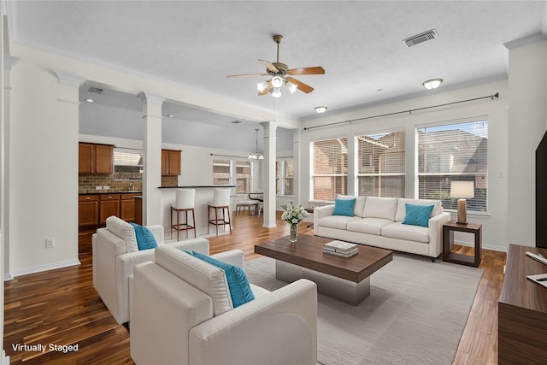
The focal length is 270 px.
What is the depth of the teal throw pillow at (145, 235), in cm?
253.3
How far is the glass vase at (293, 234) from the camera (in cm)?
341.8
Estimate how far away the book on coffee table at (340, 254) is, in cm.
286.1
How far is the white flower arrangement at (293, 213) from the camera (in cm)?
329.1
